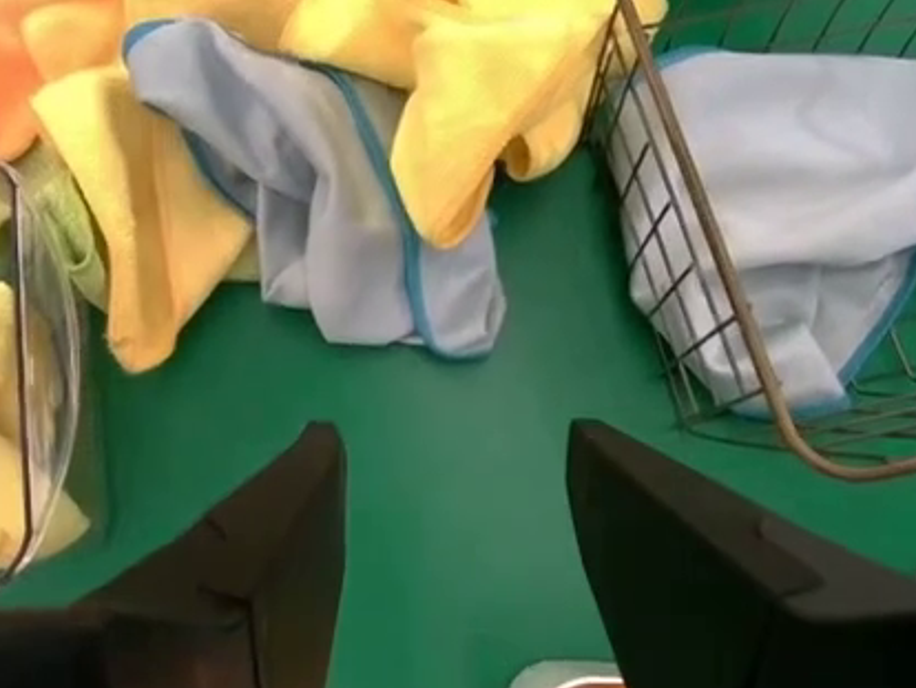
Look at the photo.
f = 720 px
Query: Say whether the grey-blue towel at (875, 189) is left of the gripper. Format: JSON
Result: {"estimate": false}
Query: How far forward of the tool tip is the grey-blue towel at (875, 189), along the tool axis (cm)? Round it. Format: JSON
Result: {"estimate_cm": 23}
